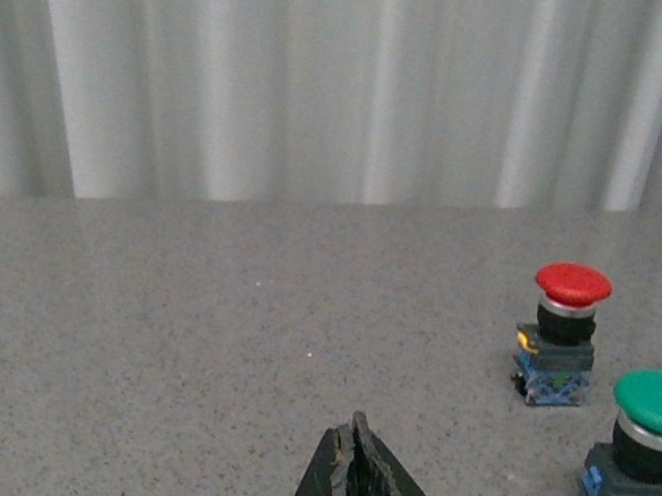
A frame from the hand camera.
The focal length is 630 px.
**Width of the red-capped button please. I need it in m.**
I'd say 0.036 m.

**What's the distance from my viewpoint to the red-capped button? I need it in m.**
It's 0.333 m away.

